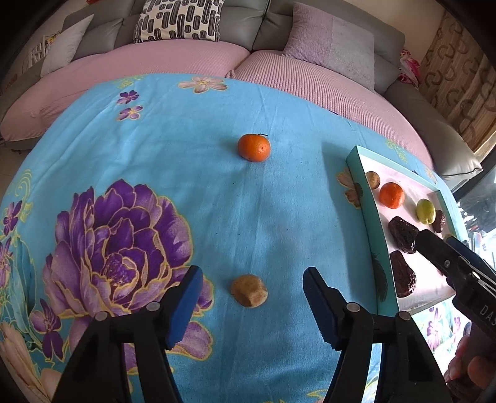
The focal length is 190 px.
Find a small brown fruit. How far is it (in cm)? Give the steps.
Location: (248, 290)
Edge pixels: (238, 276), (260, 305)
Size in the image = √((260 - 238)² + (305 - 276)²) = 36 px
Physical size ≈ 2.6 cm
Distance = focal length × physical size / size in the image = 190 × 2.6 / 36 = 13.7 cm
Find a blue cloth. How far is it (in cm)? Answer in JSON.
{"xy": [155, 155], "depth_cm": 18.1}
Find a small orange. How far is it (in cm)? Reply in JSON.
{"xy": [254, 148], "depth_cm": 18.9}
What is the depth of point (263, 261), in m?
0.154
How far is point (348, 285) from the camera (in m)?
0.158
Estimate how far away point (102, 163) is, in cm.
16.0
